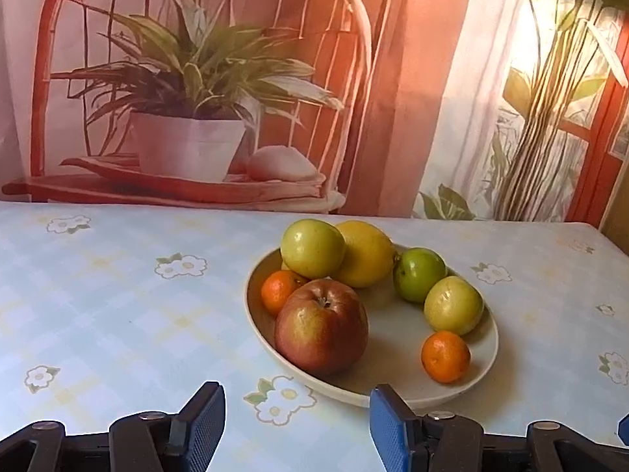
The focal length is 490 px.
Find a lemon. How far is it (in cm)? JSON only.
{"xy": [365, 253], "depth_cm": 38.1}
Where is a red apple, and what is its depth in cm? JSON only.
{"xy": [320, 332], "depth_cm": 29.0}
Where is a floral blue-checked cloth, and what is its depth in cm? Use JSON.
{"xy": [45, 307], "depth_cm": 34.3}
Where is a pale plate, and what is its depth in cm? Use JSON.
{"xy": [483, 358], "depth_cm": 33.4}
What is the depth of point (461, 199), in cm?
69.4
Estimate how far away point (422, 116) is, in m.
0.60
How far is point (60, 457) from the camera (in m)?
0.08
